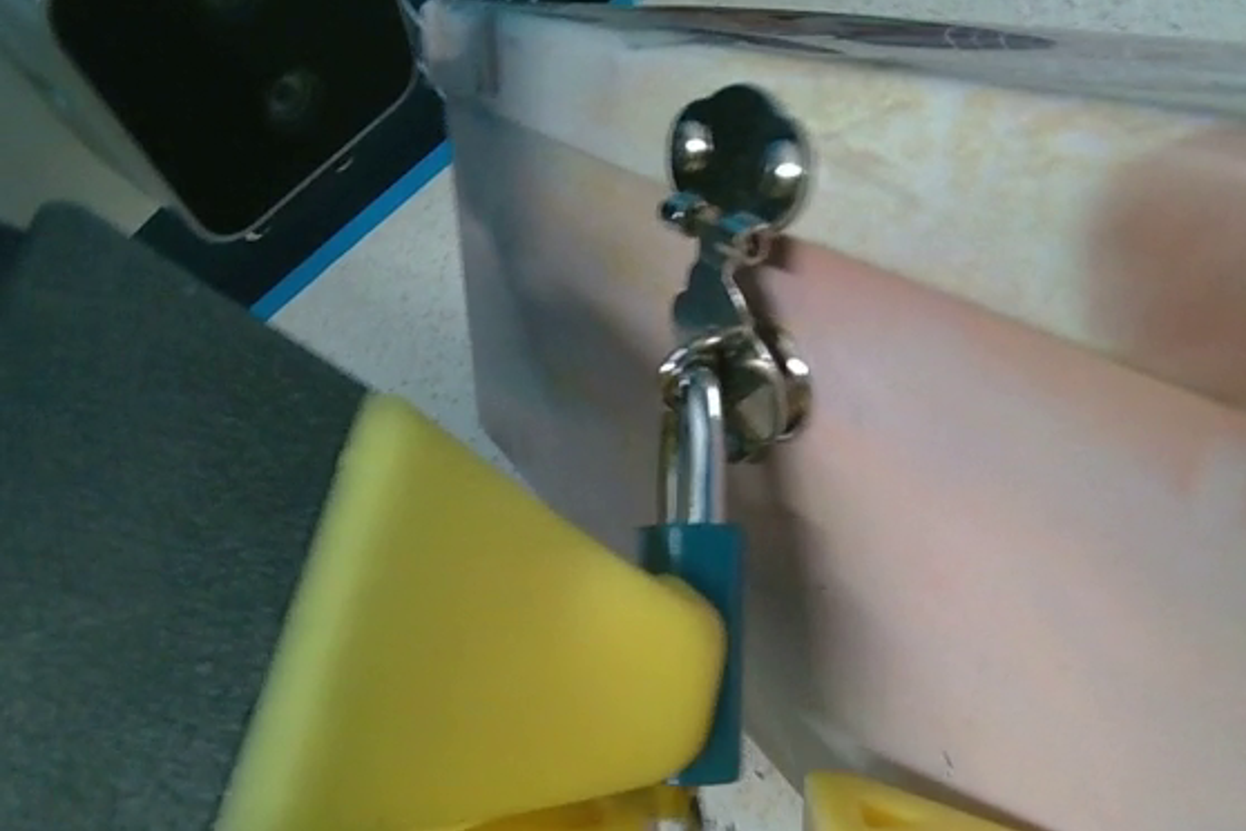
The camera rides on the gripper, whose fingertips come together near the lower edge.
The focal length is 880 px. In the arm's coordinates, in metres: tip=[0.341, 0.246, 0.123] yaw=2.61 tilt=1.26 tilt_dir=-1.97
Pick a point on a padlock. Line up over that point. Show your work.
Padlock: at (693, 548)
Spot straight below the gripper: (730, 816)
Error right in the picture ~ 0.008 m (as if seen from straight overhead; perspective puts the point's pixel left of the landing spot)
Error up in the picture ~ 0.013 m
Picture right, in the arm's axes = (cos(yaw), sin(yaw)) = (cos(2.61), sin(2.61)) = (-0.862, 0.507)
Picture up, in the arm's axes = (-sin(yaw), cos(yaw)) = (-0.507, -0.862)
Move = error right * picture right + error up * picture up = 0.008 * (-0.862, 0.507) + 0.013 * (-0.507, -0.862) = (-0.013, -0.007) m
New position = tip + move = (0.341, 0.246) + (-0.013, -0.007) = (0.328, 0.239) m
Distance to move = sqrt((-0.013)**2 + (-0.007)**2) = 0.015 m
Lined up before moving (within 0.02 m)? 0.015 < 0.02, so yes
